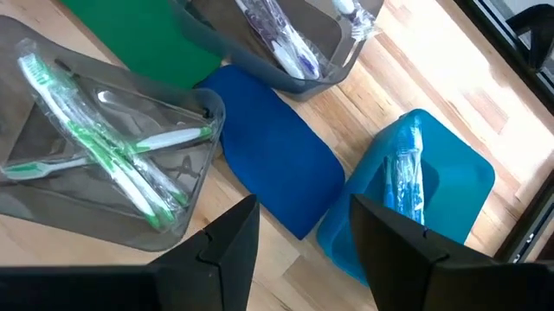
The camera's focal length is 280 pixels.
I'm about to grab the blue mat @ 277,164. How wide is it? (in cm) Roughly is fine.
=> 10
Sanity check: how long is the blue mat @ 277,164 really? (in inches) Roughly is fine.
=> 8
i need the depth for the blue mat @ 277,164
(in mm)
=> 321
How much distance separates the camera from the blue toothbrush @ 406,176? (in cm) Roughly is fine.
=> 30
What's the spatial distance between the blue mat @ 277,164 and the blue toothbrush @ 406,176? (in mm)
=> 142
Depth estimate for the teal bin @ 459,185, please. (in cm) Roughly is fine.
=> 34
